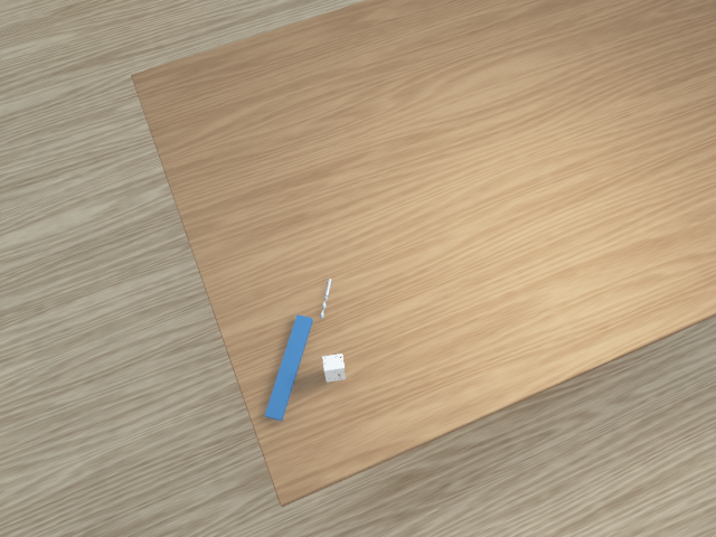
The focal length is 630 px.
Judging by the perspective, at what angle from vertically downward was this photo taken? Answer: around 24°
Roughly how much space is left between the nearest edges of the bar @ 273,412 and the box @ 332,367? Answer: around 0.04 m
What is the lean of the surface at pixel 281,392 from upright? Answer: around 90°
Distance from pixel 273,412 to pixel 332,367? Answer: around 0.12 m
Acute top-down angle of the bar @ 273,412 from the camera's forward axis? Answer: around 16°
